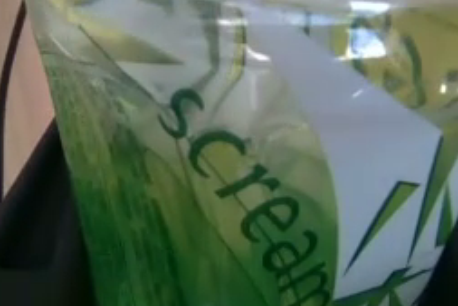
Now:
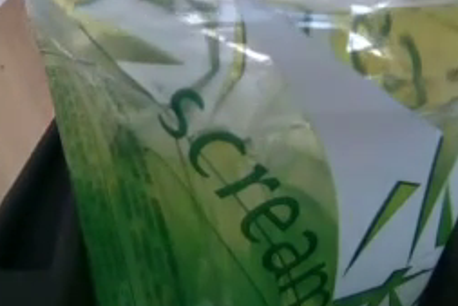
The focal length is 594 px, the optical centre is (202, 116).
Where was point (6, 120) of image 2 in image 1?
out of view
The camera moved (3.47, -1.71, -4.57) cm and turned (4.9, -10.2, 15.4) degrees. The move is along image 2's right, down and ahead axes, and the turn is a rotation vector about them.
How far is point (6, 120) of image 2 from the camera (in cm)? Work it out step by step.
Match in image 1: out of view, so can't triangulate
Depth ≈ 35.8 cm
